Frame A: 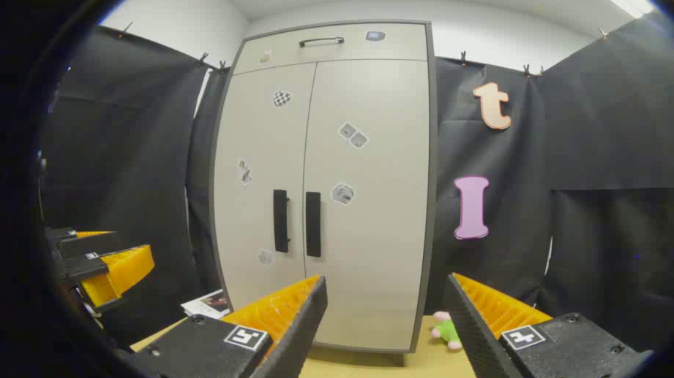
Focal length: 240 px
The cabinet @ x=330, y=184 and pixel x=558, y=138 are 113.2 centimetres apart.
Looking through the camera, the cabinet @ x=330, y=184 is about 48.1 centimetres away.
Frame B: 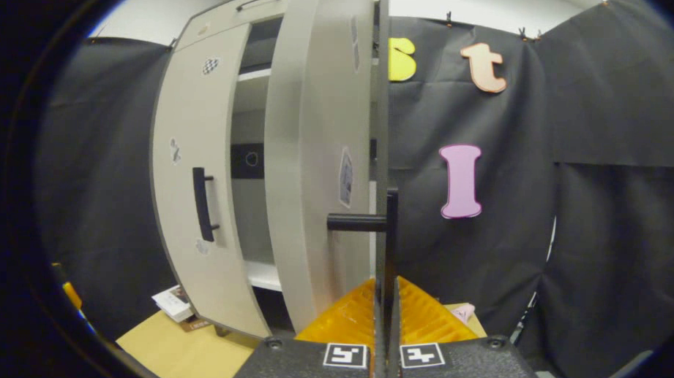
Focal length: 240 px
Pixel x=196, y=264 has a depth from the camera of 44.8 centimetres.
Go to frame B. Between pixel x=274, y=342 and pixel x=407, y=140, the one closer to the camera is pixel x=274, y=342.
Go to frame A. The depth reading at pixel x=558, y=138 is 73.0 centimetres.
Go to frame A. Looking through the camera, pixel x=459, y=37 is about 99.4 centimetres away.
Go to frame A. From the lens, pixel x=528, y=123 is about 85.7 centimetres away.
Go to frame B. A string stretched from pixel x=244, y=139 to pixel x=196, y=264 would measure 47.3 centimetres.
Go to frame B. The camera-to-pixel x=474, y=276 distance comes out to 83.4 centimetres.
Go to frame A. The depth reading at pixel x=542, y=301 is 73.7 centimetres.
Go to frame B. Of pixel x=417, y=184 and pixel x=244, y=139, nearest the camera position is pixel x=244, y=139.
